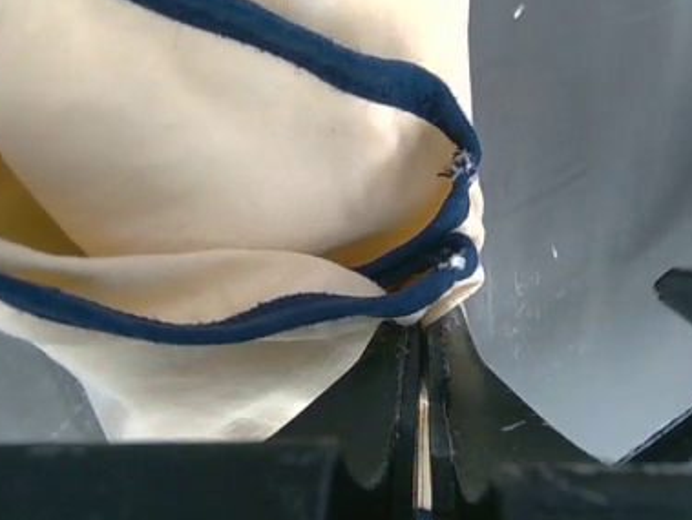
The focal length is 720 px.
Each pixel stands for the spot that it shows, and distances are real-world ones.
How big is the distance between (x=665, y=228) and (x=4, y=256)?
7.26 inches

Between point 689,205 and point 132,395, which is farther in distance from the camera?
point 689,205

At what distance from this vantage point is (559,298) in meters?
0.203

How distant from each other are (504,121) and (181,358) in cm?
8.9

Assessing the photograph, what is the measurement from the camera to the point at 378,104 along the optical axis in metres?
0.121

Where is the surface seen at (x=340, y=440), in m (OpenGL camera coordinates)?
(0.000, -0.020, -0.081)

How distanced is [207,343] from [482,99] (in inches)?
3.20

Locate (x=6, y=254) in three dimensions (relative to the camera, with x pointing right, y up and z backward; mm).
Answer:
(-46, 1, -102)

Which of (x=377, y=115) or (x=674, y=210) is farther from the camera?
(x=674, y=210)

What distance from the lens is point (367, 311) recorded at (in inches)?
4.63

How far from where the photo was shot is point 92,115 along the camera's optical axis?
10.1cm

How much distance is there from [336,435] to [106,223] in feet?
0.168

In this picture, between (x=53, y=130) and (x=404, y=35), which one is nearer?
(x=53, y=130)

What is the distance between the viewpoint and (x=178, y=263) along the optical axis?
109mm

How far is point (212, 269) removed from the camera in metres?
0.111

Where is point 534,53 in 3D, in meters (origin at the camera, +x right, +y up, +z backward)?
(0.042, 0.046, -0.154)

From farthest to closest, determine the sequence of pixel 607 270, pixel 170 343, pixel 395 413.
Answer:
pixel 607 270, pixel 170 343, pixel 395 413

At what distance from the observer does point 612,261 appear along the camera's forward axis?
208 mm

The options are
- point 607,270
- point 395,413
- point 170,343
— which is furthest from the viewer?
point 607,270

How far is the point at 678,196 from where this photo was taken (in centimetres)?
20.9

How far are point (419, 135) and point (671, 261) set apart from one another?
13.9 cm

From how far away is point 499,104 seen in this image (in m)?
0.156
